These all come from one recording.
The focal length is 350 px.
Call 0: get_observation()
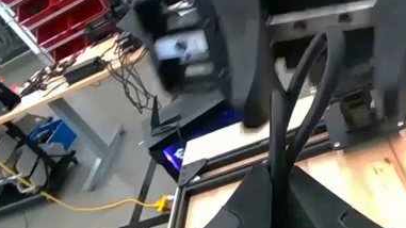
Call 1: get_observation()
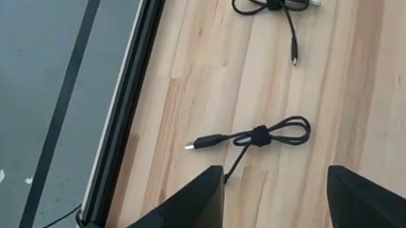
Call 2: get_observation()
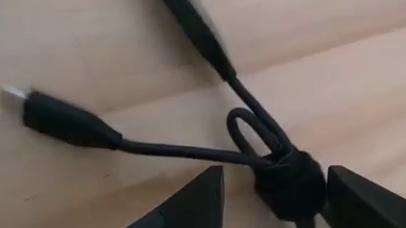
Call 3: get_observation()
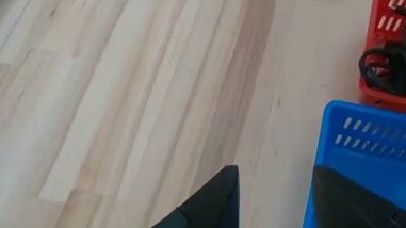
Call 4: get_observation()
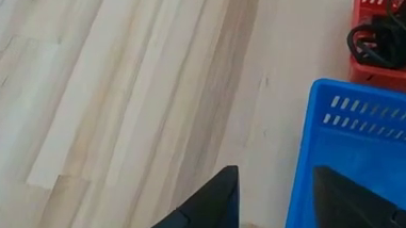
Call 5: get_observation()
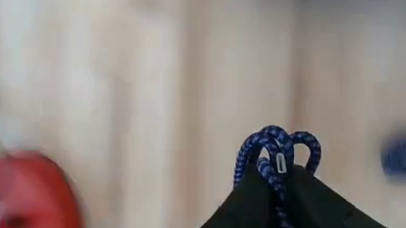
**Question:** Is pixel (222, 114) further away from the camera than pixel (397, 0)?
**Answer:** Yes.

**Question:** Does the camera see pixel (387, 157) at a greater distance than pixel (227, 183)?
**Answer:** No.

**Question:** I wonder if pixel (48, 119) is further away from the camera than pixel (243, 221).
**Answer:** Yes.

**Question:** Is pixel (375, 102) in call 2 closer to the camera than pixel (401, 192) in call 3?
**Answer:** Yes.

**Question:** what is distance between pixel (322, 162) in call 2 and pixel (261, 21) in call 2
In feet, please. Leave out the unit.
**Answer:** 0.2

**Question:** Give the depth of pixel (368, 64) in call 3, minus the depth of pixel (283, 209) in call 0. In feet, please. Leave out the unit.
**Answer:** 0.5

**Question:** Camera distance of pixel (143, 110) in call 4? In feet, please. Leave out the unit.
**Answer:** 1.0

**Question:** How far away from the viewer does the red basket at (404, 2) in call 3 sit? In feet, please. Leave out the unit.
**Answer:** 0.9

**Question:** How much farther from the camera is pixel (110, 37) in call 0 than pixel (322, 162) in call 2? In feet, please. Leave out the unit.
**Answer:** 7.7

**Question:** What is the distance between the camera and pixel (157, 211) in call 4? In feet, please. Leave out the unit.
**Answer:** 0.9

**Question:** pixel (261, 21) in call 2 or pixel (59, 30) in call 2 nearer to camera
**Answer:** pixel (59, 30) in call 2

